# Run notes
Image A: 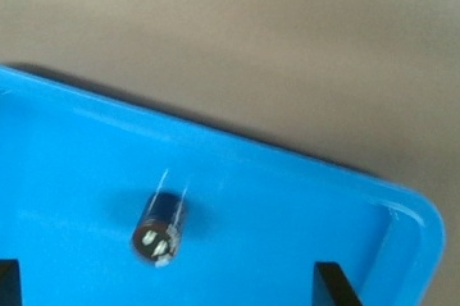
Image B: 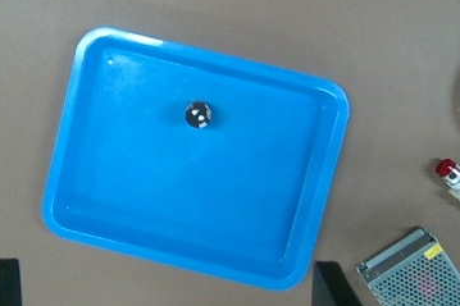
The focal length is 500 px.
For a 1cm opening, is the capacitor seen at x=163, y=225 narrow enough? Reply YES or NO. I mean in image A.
NO
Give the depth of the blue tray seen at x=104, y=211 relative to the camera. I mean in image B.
62.8cm
